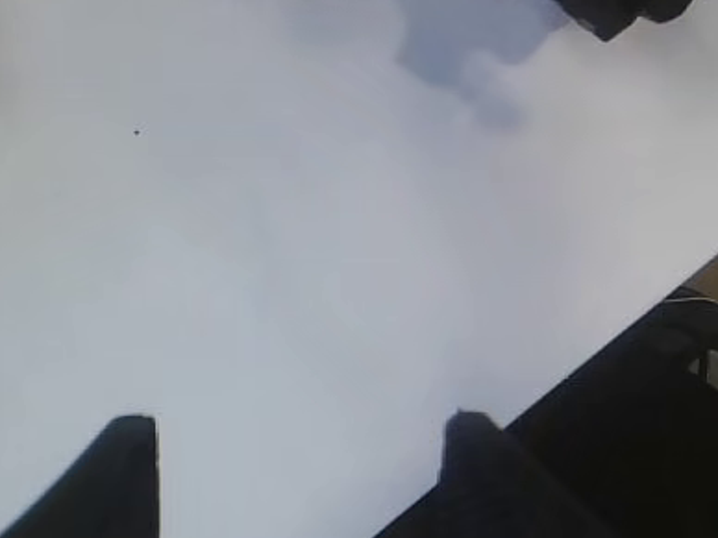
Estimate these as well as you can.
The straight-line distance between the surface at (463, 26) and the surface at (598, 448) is 414 mm.
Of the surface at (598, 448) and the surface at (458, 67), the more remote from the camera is the surface at (598, 448).
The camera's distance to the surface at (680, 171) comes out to 403 mm.
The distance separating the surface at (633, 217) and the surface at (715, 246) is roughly 36 mm.
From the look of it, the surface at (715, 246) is 402 mm from the camera.
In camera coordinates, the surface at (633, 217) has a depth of 400 mm.
